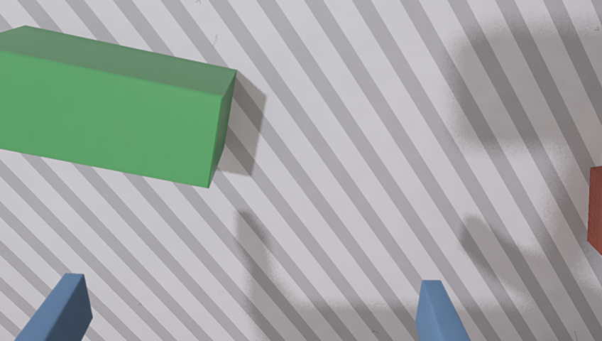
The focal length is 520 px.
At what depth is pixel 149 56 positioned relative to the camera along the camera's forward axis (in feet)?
0.71

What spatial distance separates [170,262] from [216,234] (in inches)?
1.17

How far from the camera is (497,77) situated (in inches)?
9.06

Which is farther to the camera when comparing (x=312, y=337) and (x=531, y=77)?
(x=312, y=337)

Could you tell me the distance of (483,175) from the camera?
24.9 centimetres

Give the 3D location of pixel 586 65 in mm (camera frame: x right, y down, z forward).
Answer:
(125, -46, 228)

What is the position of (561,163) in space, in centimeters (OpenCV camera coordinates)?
(12.3, -0.4, 24.6)

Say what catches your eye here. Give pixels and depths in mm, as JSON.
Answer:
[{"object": "block", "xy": [113, 106], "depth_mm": 189}]

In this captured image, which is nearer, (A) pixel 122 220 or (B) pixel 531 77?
(B) pixel 531 77

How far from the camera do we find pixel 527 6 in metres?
0.22

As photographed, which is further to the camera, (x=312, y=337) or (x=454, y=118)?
(x=312, y=337)

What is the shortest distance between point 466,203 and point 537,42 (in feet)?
0.26

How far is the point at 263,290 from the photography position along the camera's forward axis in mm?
275

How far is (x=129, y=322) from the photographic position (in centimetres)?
28.4

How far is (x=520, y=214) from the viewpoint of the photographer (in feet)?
0.84

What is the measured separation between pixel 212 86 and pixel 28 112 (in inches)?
2.65

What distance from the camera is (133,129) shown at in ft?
0.63

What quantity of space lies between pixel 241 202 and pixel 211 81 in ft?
0.24
